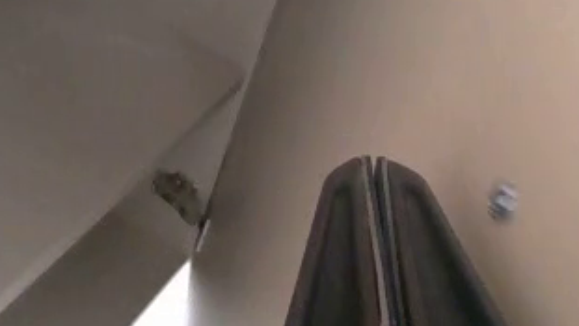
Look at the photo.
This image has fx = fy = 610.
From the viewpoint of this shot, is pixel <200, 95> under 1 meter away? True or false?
true

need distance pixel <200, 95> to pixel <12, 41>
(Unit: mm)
Looks like 127 millimeters.

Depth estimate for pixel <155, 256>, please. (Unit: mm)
Approximately 653 millimeters.

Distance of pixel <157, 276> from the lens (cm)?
64.0 centimeters, roughly.

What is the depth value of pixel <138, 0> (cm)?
It's 48.6 centimeters away.

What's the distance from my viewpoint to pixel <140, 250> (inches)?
The camera is 25.6 inches from pixel <140, 250>.

